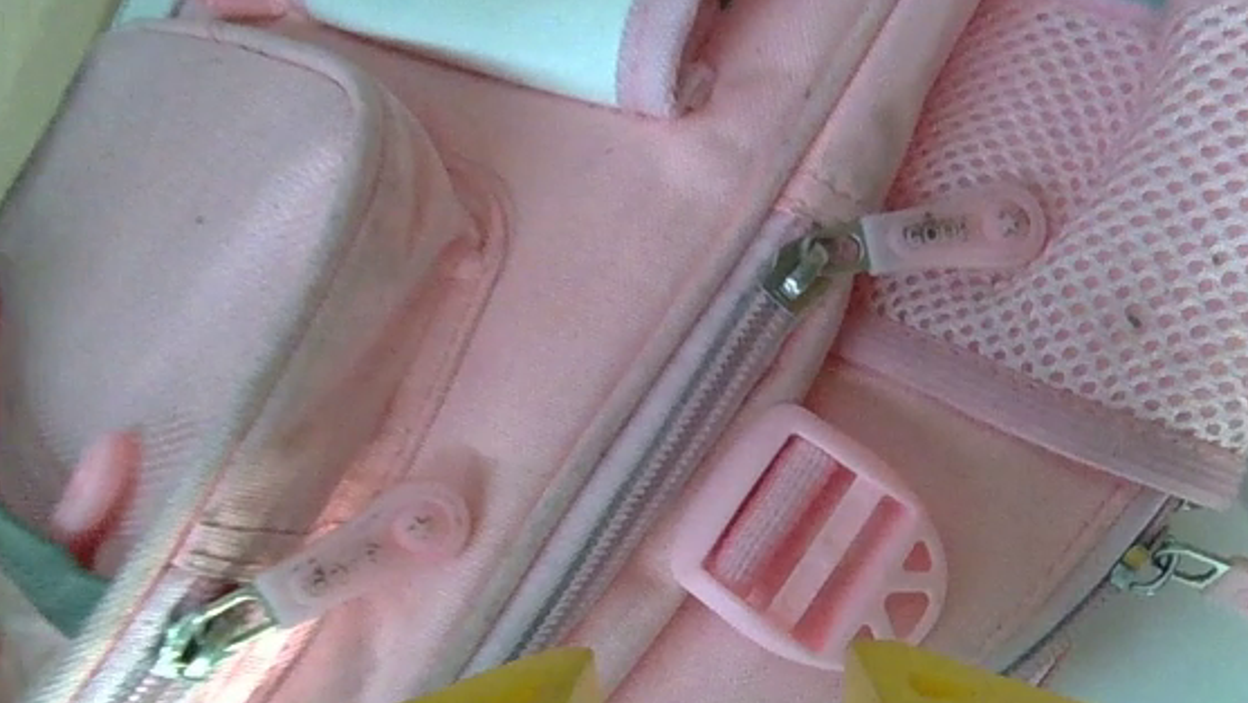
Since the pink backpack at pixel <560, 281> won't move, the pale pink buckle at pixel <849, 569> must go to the left in the image to meet it.
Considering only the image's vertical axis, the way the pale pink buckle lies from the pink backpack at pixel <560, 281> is down.
